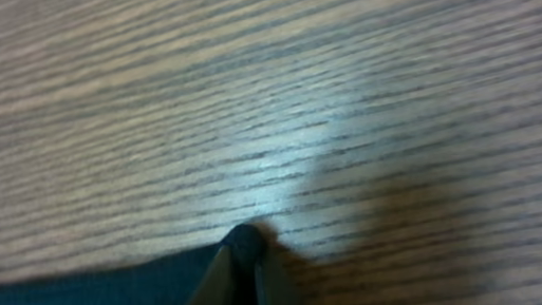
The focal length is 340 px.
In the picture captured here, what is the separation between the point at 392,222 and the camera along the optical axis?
0.095m

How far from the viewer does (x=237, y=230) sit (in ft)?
0.328

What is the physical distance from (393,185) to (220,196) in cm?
5.0

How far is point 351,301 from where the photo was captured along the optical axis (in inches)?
3.70

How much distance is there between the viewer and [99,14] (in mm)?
122

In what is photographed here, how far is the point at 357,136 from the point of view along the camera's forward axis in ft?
0.327

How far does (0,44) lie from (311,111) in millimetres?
129

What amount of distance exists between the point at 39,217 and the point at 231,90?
0.269 ft

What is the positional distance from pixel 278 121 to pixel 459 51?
2.12 inches

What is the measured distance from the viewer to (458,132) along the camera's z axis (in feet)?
0.312

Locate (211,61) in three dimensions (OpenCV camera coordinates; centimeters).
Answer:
(-2.0, -3.0, 11.1)

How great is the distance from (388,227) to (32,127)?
12.7 centimetres

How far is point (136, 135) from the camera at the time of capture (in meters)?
0.112

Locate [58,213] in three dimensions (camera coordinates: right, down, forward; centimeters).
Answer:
(-7.4, 2.1, 11.4)

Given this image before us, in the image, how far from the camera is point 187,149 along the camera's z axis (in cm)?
10.8

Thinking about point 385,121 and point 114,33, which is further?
point 114,33

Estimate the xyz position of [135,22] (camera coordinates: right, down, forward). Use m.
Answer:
(-0.049, -0.047, 0.118)

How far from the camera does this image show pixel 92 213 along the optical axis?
0.112 meters

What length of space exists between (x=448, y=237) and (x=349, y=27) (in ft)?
0.212
